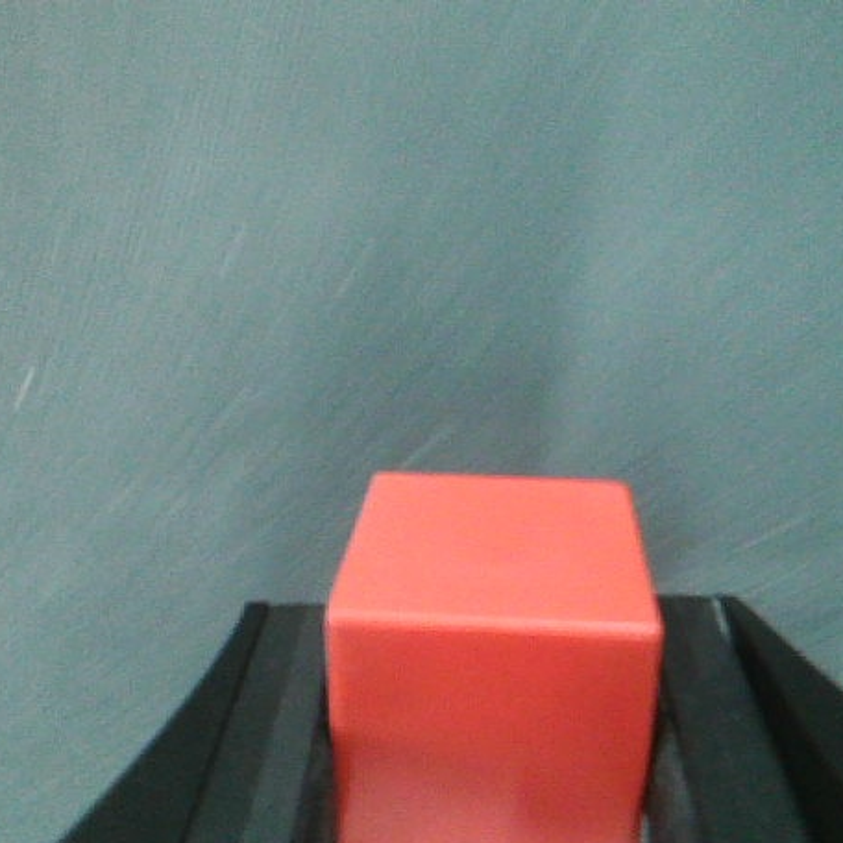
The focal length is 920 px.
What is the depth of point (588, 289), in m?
0.18
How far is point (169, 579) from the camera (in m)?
0.18
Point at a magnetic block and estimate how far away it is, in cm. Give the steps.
Position in the image: (494, 636)
Endpoints: (329, 670), (656, 682)
Span in pixels = √((656 - 329)² + (682 - 670)²) = 327 px
Physical span ≈ 3.4 cm
Depth = focal length × physical span / span in pixels = 920 × 3.4 / 327 = 9.6 cm
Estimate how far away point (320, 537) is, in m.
0.18
